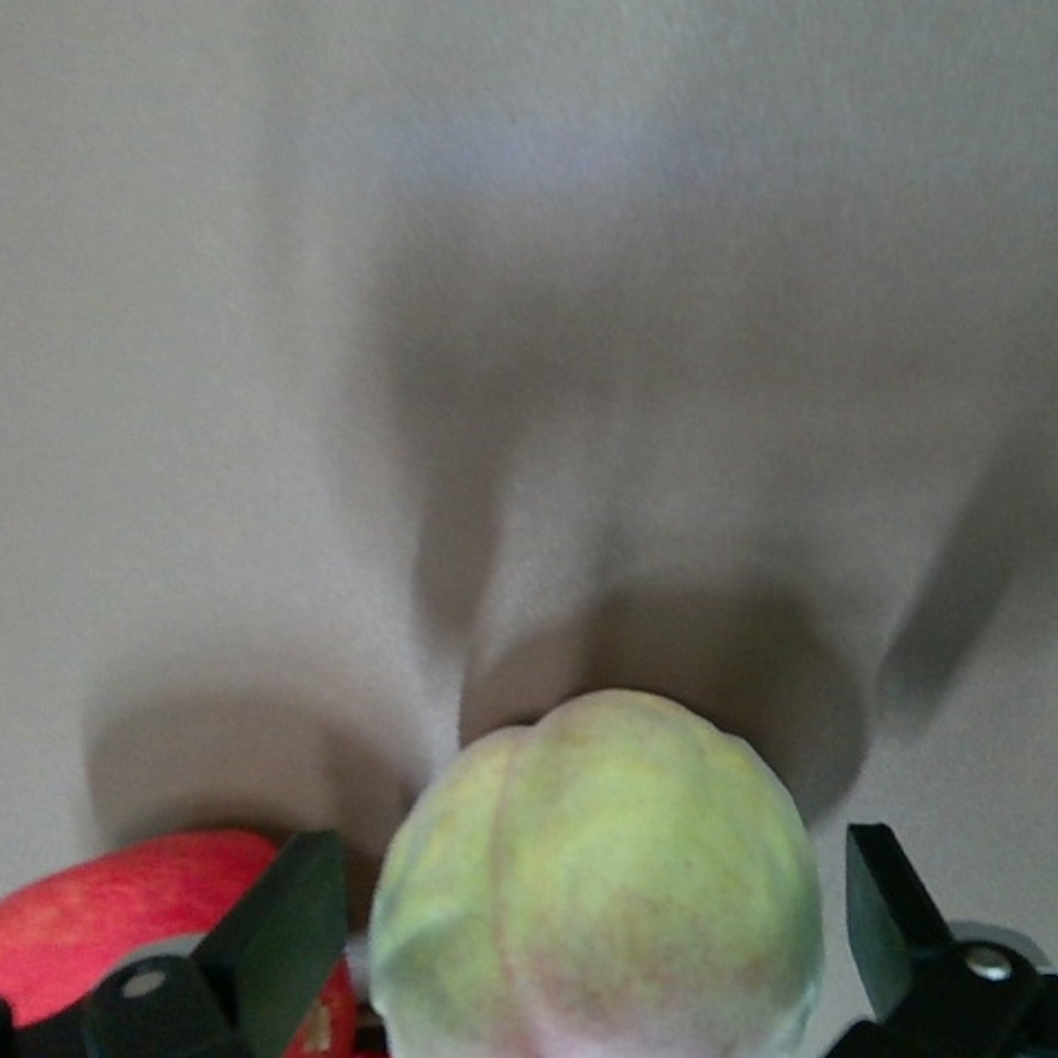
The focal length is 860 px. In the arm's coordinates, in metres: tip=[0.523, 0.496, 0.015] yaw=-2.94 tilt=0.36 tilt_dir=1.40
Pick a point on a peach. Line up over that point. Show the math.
Peach: at (594, 884)
Spot straight below the gripper: (609, 790)
Offset right in the image ≈ 0.006 m
Offset up in the image ≈ 0.022 m, ignoring height (the point only appears below the landing spot because of the viewpoint)
Image right, in the arm's axes = (cos(yaw), sin(yaw)) = (cos(-2.94), sin(-2.94)) = (-0.980, -0.200)
Image up, in the arm's axes = (-sin(yaw), cos(yaw)) = (0.200, -0.980)
Move = offset right · image right + offset up · image up = 0.006 · (-0.980, -0.200) + 0.022 · (0.200, -0.980) = (-0.001, -0.023) m
Target = tip + move = (0.523, 0.496) + (-0.001, -0.023) = (0.522, 0.473) m
Length of the move = √((-0.001)² + (-0.023)²) = 0.023 m
Lined up already (within 0.02 m)? 0.023 ≥ 0.02, so no
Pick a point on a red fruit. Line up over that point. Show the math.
Red fruit: at (98, 937)
Spot straight below the gripper: (609, 790)
Offset right in the image ≈ -0.084 m
Offset up in the image ≈ -0.003 m
Image right, in the arm's axes = (cos(yaw), sin(yaw)) = (cos(-2.94), sin(-2.94)) = (-0.980, -0.200)
Image up, in the arm's axes = (-sin(yaw), cos(yaw)) = (0.200, -0.980)
Move = offset right · image right + offset up · image up = -0.084 · (-0.980, -0.200) + (-0.003) · (0.200, -0.980) = (0.082, 0.020) m
Target = tip + move = (0.523, 0.496) + (0.082, 0.020) = (0.605, 0.516) m
Length of the move = √(0.082² + 0.020²) = 0.084 m
Lined up already (within 0.02 m)? 0.084 ≥ 0.02, so no
